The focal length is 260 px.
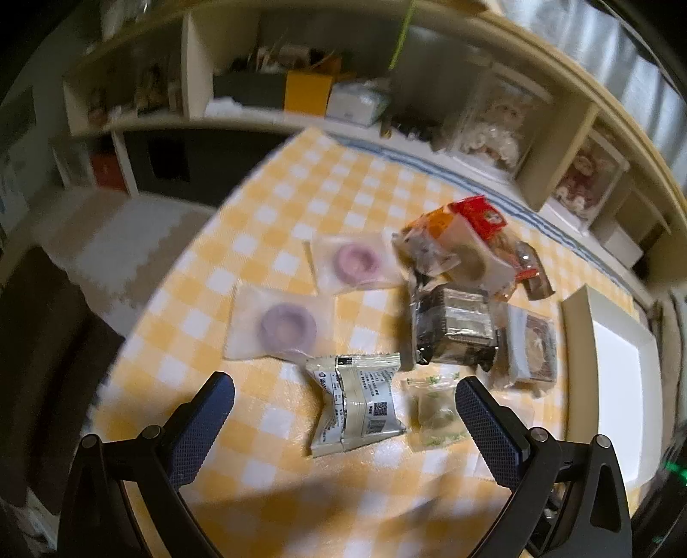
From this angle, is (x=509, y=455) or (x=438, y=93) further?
(x=438, y=93)

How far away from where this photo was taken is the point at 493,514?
0.186 metres

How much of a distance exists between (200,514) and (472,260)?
359mm

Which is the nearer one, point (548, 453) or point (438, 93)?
point (548, 453)

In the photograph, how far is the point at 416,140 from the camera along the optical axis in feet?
1.566

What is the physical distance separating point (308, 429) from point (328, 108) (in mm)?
526

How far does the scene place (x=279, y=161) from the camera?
0.335 meters

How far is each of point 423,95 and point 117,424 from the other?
2.601 ft

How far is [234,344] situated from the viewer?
223 mm

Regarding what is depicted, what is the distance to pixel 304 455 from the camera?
7.71 inches

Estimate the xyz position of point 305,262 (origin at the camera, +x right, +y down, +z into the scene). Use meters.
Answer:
(-0.037, -0.039, 0.275)

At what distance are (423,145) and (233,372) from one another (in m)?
0.515

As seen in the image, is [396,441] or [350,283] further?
[350,283]

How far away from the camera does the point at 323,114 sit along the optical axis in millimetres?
450

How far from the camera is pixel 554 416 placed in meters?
0.232

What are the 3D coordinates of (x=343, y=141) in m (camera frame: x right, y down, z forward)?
(0.002, -0.283, 0.431)

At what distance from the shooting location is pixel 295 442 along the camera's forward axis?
19.9cm

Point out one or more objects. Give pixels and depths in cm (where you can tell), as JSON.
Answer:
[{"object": "purple ring sweet", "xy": [284, 329]}, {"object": "small green-white packet", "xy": [434, 412], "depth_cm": 21.7}, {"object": "white-and-grey packet", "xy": [357, 404], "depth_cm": 20.0}, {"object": "yellow checked tablecloth", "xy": [275, 223], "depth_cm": 28.7}]
